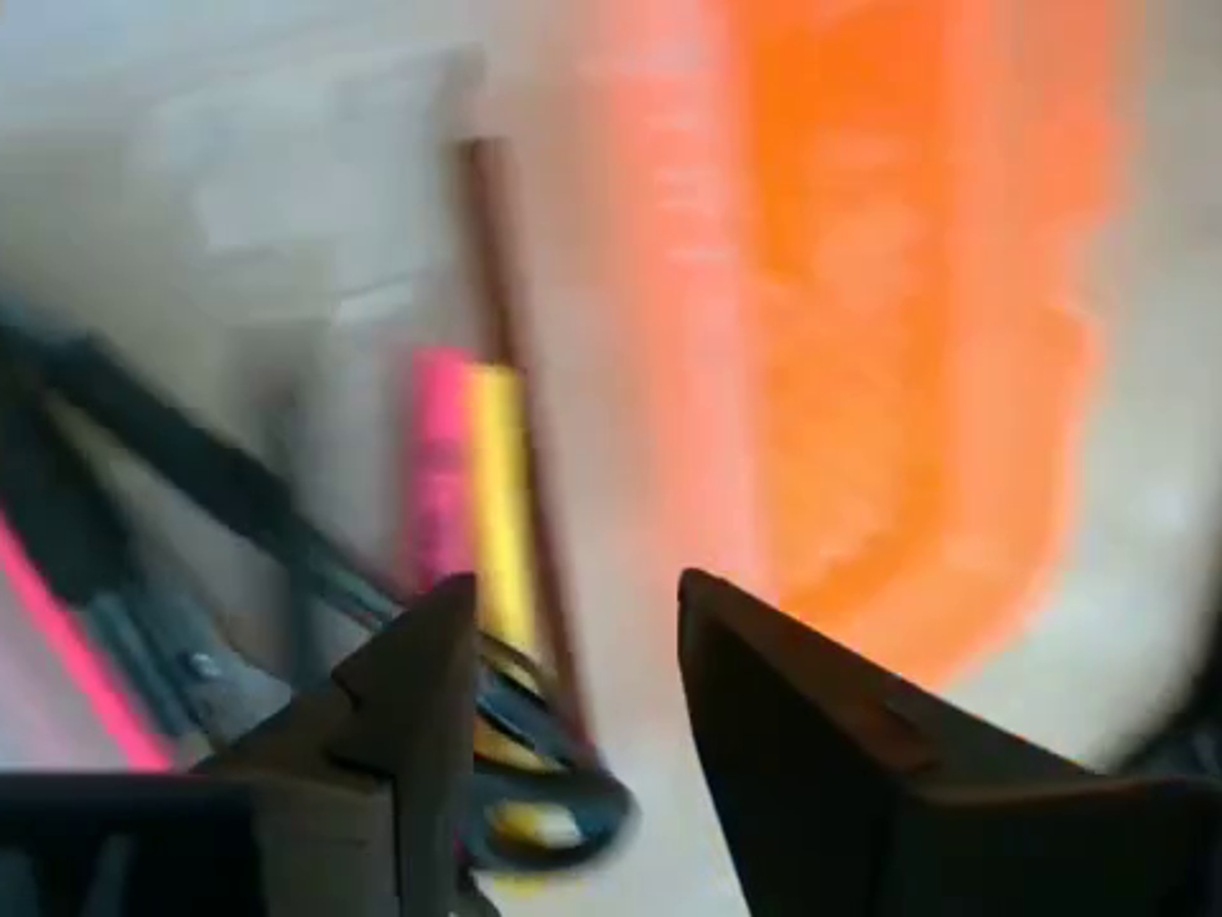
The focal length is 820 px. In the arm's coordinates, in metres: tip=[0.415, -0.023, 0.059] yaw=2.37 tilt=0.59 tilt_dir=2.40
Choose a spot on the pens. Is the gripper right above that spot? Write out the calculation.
Pens: at (490, 510)
Where the gripper would land: (377, 469)
Gap right in the picture ~ 0.021 m
Gap up in the picture ~ -0.012 m
Picture right, in the arm's axes = (cos(yaw), sin(yaw)) = (cos(2.37), sin(2.37)) = (-0.717, 0.697)
Picture up, in the arm's axes = (-sin(yaw), cos(yaw)) = (-0.697, -0.717)
Move = gap right * picture right + gap up * picture up = 0.021 * (-0.717, 0.697) + (-0.012) * (-0.697, -0.717) = (-0.007, 0.023) m
New position = tip + move = (0.415, -0.023) + (-0.007, 0.023) = (0.408, 0.000) m
Distance to move = sqrt((-0.007)**2 + 0.023**2) = 0.024 m
Lined up (within 0.02 m)? 0.024 >= 0.02, so no
